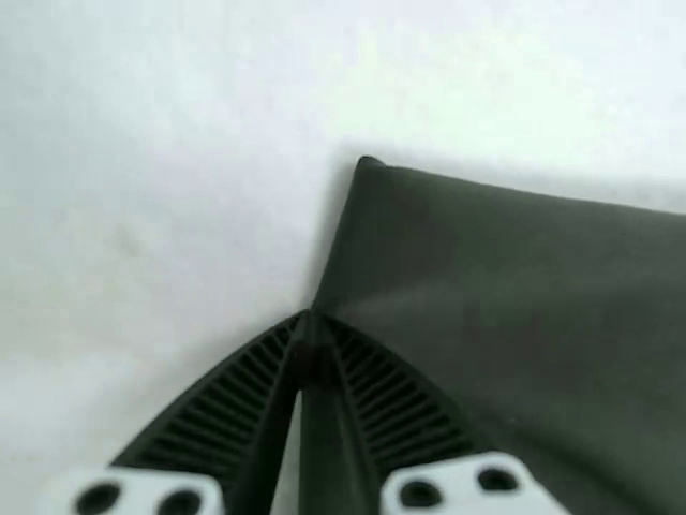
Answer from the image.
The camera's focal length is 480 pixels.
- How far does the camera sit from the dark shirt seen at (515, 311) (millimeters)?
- 135 mm.
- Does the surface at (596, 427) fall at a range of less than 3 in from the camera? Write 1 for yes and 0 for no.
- 0
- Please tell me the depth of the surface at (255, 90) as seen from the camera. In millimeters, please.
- 120 mm.
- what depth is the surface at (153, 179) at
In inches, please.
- 4.8 in.
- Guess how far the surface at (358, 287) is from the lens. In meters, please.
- 0.132 m.
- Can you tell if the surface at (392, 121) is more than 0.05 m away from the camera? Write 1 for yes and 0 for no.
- 1
